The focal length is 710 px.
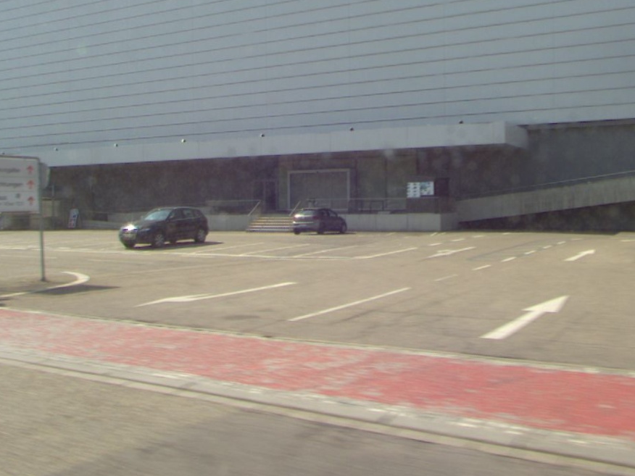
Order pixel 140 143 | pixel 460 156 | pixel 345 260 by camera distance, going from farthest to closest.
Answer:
pixel 140 143 → pixel 460 156 → pixel 345 260

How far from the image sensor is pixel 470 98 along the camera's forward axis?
4348cm

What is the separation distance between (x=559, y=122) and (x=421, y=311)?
33.3m

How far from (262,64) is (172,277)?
36.6 metres

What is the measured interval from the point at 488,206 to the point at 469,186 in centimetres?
312

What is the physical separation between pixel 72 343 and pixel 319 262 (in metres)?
13.3

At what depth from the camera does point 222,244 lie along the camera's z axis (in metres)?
30.5

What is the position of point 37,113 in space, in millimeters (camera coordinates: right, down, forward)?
(-24655, -10575, 62812)

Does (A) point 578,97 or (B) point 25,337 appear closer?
(B) point 25,337

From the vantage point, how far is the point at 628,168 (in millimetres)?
39879

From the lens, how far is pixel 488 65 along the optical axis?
42.9 m

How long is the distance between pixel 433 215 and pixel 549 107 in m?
9.33

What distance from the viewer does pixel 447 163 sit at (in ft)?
148

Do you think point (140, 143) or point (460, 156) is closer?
point (460, 156)

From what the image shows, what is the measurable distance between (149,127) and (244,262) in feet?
124

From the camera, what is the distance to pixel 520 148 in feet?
139

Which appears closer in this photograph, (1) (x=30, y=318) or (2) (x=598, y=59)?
(1) (x=30, y=318)

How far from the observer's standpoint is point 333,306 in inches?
455

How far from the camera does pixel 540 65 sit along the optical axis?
136ft

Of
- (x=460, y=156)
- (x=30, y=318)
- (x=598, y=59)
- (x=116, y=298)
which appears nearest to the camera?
(x=30, y=318)

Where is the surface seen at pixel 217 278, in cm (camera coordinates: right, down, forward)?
(-226, 88, 1626)

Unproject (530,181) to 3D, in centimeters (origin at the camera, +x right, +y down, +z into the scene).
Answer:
(1282, -327, 4262)

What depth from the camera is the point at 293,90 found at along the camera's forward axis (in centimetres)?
4973
